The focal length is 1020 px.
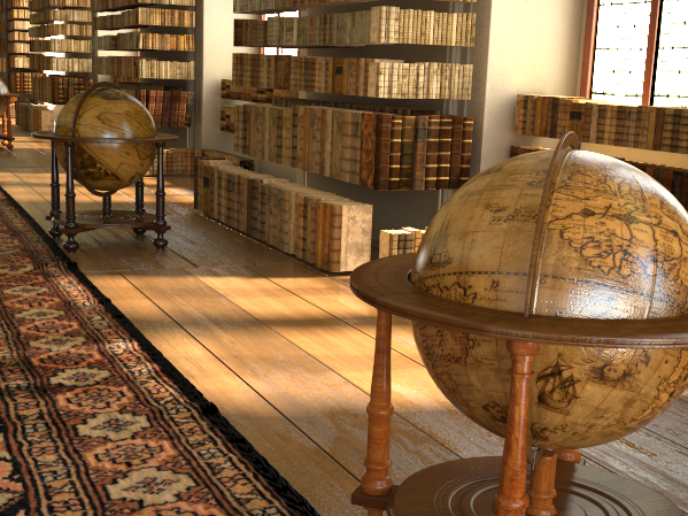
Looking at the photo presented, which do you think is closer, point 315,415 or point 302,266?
point 315,415

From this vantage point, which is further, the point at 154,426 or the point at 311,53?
the point at 311,53

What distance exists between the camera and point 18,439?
14.0 feet

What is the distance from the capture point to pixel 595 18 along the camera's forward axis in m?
8.43

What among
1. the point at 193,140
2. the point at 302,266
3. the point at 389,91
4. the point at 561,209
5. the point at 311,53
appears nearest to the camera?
the point at 561,209

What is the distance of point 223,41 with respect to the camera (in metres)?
15.4

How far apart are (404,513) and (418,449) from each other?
4.01ft

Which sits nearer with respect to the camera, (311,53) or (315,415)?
(315,415)

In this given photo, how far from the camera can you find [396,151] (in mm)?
8032

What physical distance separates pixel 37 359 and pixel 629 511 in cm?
339

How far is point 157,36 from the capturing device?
15.0m

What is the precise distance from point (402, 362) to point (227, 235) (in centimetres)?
454

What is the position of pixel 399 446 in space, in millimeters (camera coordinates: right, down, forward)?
(241, 826, 4437)

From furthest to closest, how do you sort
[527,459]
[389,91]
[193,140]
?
[193,140] → [389,91] → [527,459]

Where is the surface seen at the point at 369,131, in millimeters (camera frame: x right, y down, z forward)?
(199, -997, 8100)

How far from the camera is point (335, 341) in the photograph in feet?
20.2

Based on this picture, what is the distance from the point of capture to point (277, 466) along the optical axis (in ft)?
13.6

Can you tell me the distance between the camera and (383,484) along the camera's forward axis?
340 centimetres

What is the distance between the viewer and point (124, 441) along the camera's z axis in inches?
169

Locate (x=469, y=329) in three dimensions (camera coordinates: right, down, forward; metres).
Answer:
(0.32, 0.18, 2.60)

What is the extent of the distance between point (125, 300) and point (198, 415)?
8.35 feet

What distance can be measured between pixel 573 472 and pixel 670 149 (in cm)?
381

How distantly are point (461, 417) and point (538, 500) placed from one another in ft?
5.42
